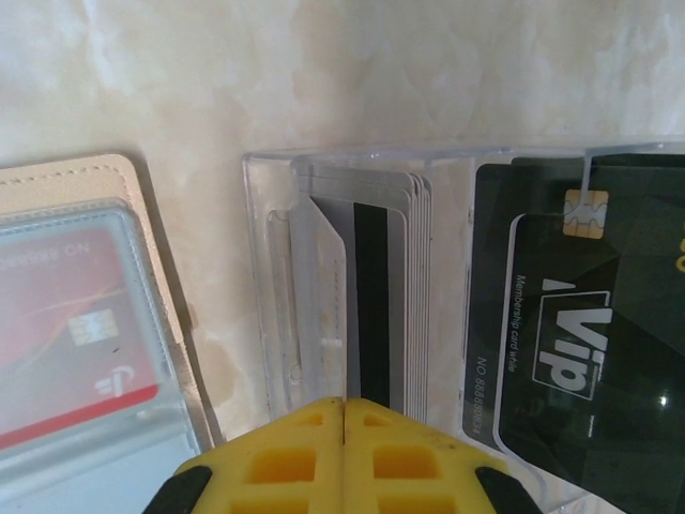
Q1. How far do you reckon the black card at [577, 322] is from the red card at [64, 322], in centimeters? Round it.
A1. roughly 13 cm

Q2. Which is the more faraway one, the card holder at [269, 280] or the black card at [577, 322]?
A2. the card holder

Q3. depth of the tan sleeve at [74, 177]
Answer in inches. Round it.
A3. roughly 4 in

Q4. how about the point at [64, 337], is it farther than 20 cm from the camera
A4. no

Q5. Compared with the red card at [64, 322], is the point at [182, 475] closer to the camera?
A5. yes

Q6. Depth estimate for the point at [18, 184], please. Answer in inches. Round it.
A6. roughly 4 in

